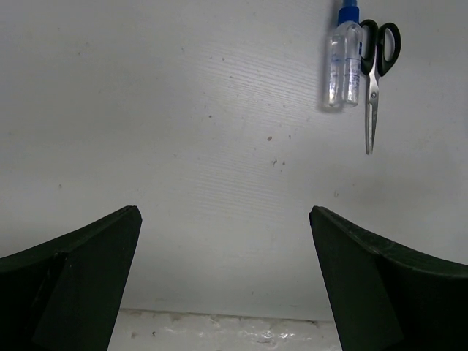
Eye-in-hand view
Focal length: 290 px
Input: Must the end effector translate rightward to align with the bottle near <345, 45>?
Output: yes
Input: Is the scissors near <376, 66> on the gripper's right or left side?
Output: right
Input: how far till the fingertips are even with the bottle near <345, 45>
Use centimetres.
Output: about 22.6 cm
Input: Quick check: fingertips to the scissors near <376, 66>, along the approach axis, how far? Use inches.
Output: about 9.5 in
